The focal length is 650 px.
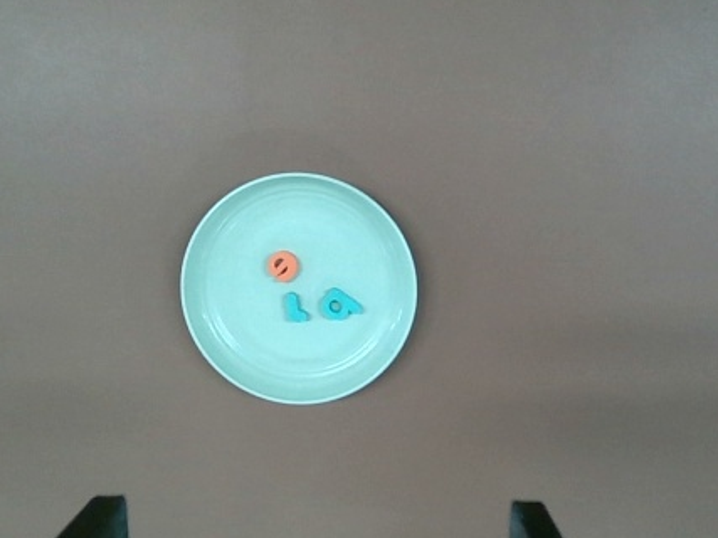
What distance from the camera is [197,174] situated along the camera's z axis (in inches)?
22.00

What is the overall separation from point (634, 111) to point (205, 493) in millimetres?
509

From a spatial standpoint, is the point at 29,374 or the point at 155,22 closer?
the point at 155,22

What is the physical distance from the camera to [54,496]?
610mm

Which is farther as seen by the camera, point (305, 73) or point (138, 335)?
point (138, 335)

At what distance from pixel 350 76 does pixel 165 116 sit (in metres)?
0.160

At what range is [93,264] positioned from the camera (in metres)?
0.575

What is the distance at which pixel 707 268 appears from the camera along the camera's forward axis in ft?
1.821

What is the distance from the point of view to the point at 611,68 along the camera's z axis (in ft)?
1.750

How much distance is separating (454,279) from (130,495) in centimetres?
36.3

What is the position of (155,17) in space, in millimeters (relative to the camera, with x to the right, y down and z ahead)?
(-168, -208, 540)

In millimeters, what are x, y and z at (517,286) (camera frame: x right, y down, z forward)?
(137, 15, 563)

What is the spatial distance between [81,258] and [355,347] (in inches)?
9.98

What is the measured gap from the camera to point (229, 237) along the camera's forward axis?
555 millimetres

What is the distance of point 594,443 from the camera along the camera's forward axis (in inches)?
22.89

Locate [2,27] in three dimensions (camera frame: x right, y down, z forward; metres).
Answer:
(-0.298, -0.202, 0.546)

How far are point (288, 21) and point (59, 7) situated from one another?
19.1cm

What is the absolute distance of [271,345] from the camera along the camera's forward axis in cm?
57.2

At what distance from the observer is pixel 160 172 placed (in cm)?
56.0

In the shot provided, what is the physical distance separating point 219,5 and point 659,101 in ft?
1.222
